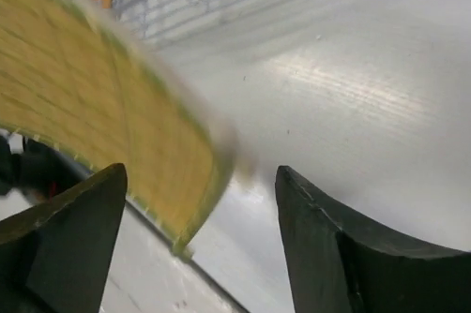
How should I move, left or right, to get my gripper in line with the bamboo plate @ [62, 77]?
left
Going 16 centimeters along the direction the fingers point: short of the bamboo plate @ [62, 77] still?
no
